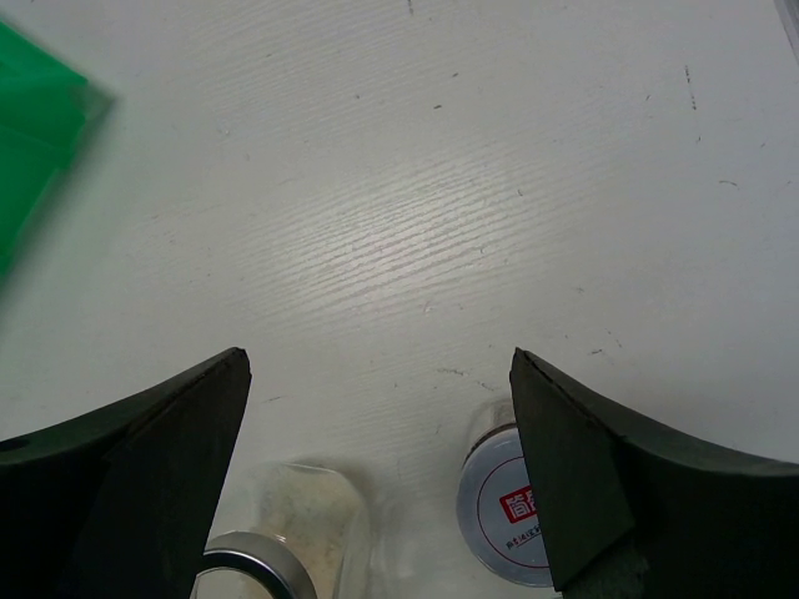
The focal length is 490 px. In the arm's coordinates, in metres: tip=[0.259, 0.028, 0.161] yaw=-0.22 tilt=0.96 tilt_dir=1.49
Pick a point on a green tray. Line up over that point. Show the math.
Green tray: at (43, 117)
Going straight down, the gripper lands at: (438, 348)
Offset right in the image ≈ -0.251 m
Offset up in the image ≈ 0.146 m
Image right, in the arm's axes = (cos(yaw), sin(yaw)) = (cos(-0.22), sin(-0.22)) = (0.976, -0.218)
Image up, in the arm's axes = (-sin(yaw), cos(yaw)) = (0.218, 0.976)
Move = offset right · image right + offset up · image up = -0.251 · (0.976, -0.218) + 0.146 · (0.218, 0.976) = (-0.213, 0.197) m
New position = tip + move = (0.259, 0.028) + (-0.213, 0.197) = (0.046, 0.225) m
Length of the move = √((-0.213)² + 0.197²) = 0.290 m
Already lined up (within 0.02 m)? 0.290 ≥ 0.02, so no
